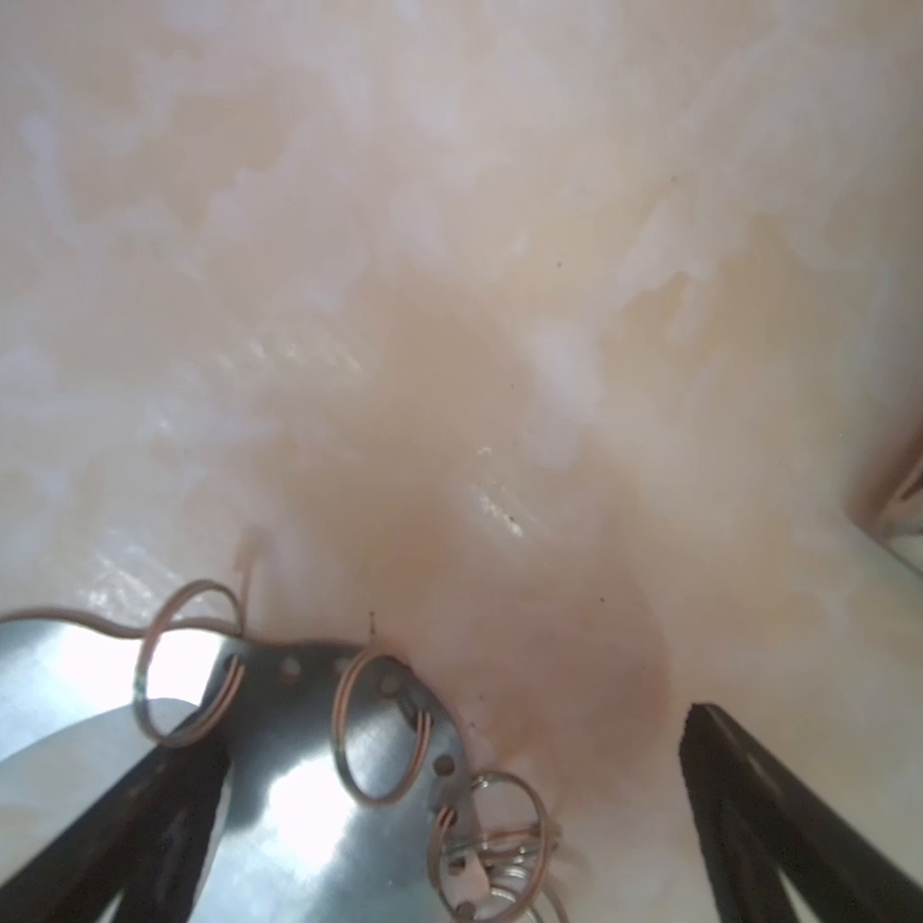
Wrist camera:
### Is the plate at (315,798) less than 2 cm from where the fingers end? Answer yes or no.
No

